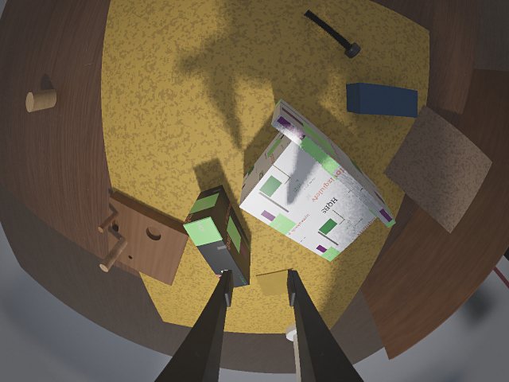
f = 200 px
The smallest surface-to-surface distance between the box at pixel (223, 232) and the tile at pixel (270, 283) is 2.5 in.
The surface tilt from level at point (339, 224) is 0 degrees.
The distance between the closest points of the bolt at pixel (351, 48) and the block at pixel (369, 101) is 1.2 in.
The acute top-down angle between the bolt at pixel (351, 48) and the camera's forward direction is 55 degrees.
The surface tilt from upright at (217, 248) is 90 degrees.
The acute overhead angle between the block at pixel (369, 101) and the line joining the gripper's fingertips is 4 degrees.
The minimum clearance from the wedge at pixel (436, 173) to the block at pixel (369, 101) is 1.0 in.
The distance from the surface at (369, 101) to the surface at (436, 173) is 5.4 in.
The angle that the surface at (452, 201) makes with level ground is 43 degrees.
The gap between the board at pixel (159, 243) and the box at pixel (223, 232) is 1.4 in.
